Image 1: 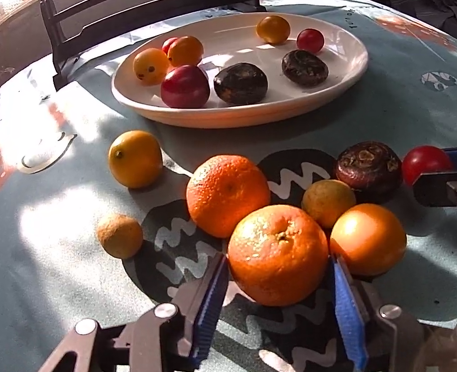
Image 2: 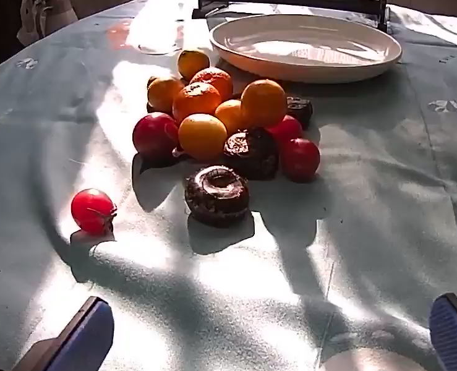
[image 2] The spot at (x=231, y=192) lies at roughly twenty-five centimetres from the camera.
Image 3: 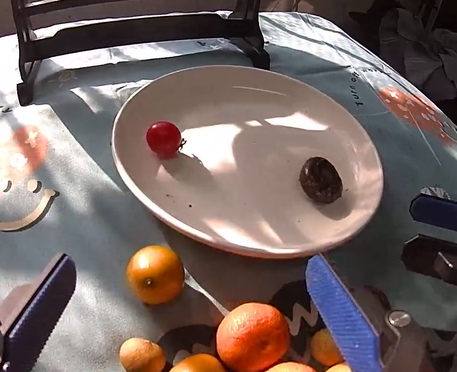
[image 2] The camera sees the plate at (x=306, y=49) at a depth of fifty-one centimetres.
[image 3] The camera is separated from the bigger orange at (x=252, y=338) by sixteen centimetres.
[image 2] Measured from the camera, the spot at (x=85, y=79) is forty-six centimetres away.
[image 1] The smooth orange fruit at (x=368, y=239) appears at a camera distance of eleven centimetres.
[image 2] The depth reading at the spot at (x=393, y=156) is thirty centimetres.
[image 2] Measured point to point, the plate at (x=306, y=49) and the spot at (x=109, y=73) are twenty-seven centimetres apart.
